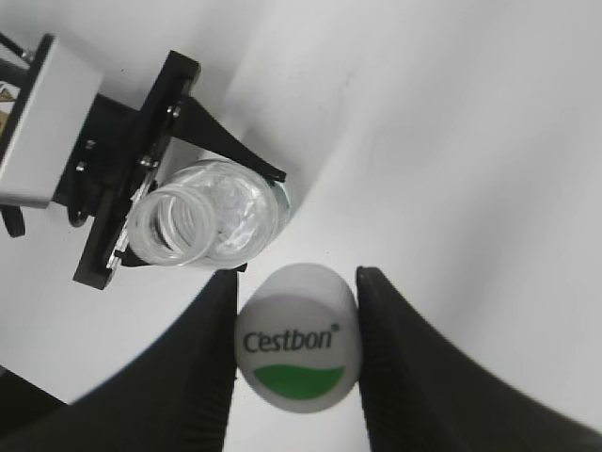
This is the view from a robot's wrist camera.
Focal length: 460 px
Measured across, the bottle seen at [297, 343] comes to 0.028 m.
